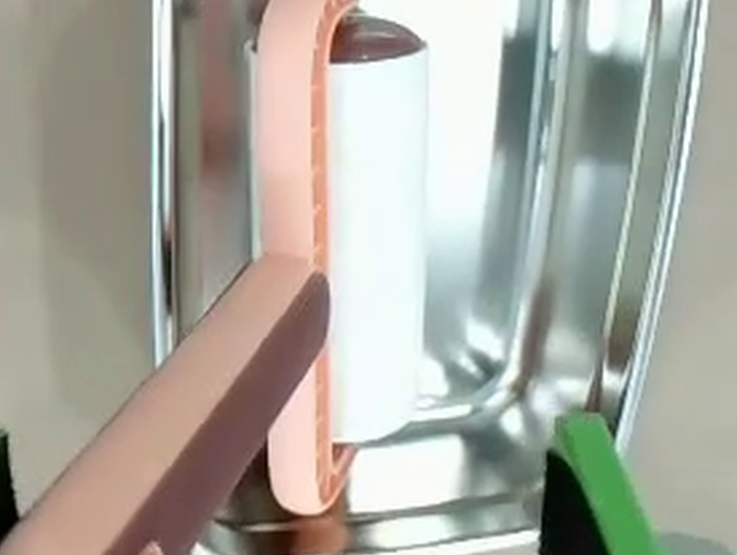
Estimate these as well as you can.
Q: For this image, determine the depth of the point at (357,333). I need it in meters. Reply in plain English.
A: The distance between the lens and the point at (357,333) is 0.230 meters.
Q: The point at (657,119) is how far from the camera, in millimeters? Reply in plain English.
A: Measured from the camera, the point at (657,119) is 232 millimeters away.
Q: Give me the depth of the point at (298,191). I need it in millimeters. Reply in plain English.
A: The point at (298,191) has a depth from the camera of 207 millimeters.
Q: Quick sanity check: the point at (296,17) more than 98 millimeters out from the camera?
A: Yes
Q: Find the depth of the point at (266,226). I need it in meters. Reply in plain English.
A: The point at (266,226) lies at roughly 0.211 meters from the camera.
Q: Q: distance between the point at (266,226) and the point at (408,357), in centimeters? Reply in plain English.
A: The vector from the point at (266,226) to the point at (408,357) has a length of 5.5 centimeters.
